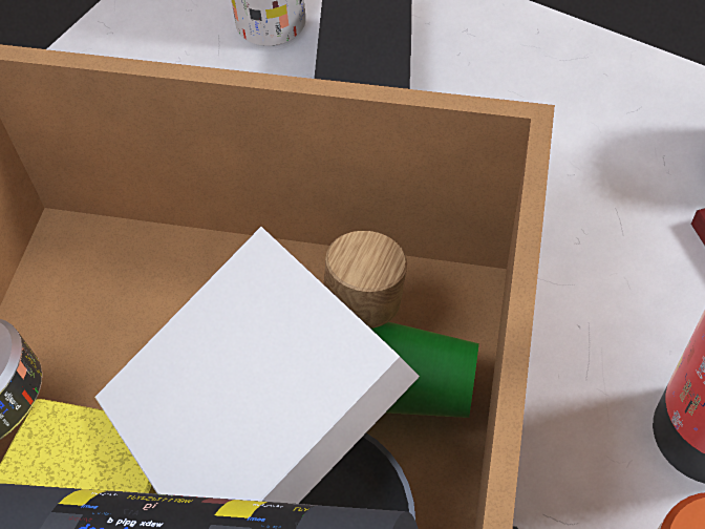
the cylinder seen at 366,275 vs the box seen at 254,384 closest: The box.
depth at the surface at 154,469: 0.528 m.
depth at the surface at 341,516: 0.409 m.
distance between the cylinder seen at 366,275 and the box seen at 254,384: 0.125 m.
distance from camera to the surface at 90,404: 0.691 m.
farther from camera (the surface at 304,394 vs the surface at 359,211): The surface at 359,211.
